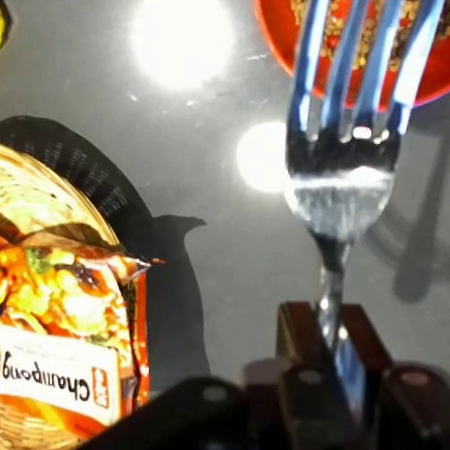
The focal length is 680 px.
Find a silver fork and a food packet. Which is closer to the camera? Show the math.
Silver fork: at (341, 157), depth ≈ 15.2 cm
Food packet: at (60, 285), depth ≈ 42.3 cm
Depths: 15.2 < 42.3
Closer to the camera: silver fork
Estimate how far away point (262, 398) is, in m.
0.13
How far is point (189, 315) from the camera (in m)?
0.51
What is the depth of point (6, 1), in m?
0.44
